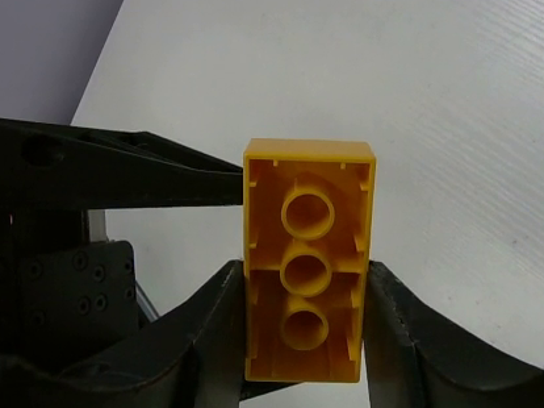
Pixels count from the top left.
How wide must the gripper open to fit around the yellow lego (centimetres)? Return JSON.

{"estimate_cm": 3.1}

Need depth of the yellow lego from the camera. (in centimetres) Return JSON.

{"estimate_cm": 12.5}

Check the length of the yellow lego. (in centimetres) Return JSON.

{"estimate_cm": 6.4}

